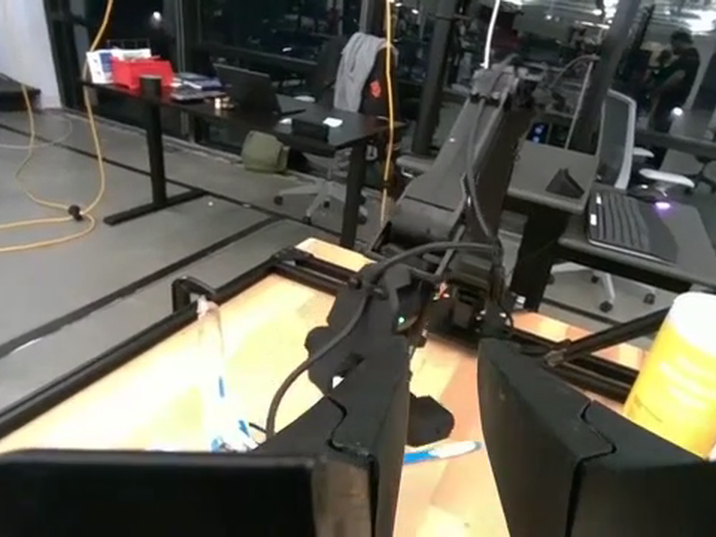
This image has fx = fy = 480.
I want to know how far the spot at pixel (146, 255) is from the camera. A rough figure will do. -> 268 centimetres.
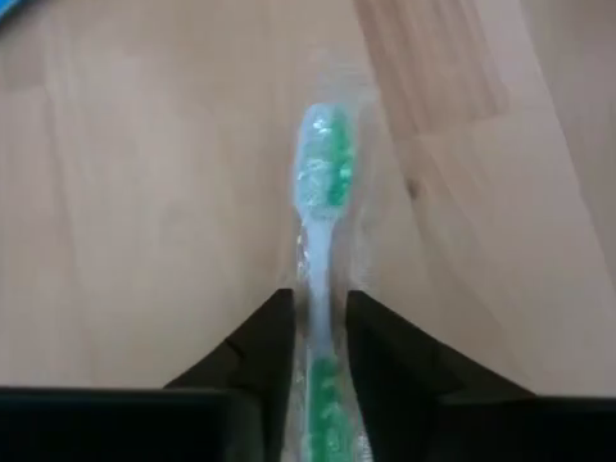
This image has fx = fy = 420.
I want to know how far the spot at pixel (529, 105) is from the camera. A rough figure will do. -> 12 centimetres.
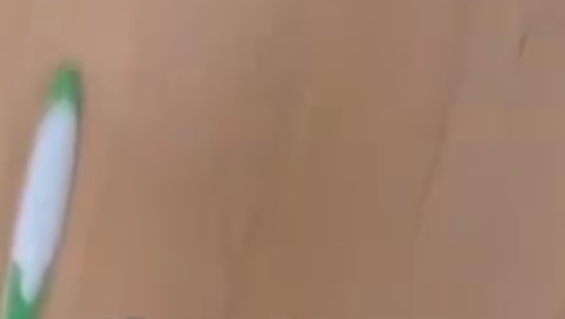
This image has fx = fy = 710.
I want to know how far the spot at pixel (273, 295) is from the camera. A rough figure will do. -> 22 centimetres.
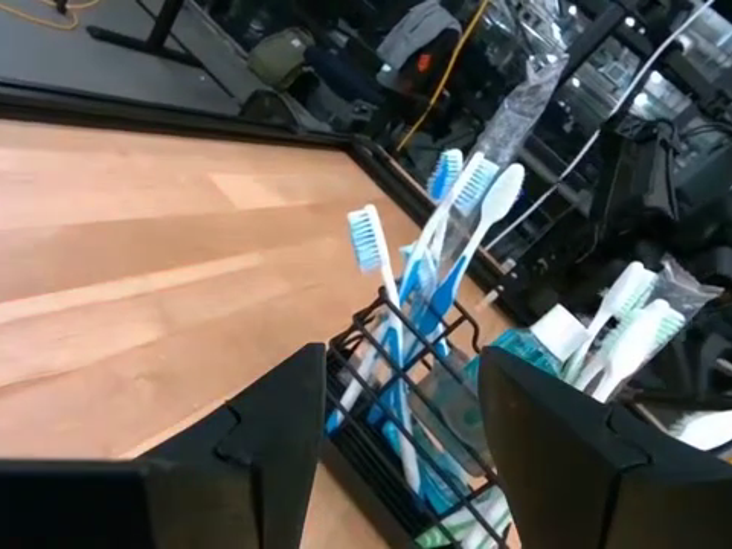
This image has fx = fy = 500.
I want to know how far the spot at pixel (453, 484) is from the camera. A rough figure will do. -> 25 centimetres.
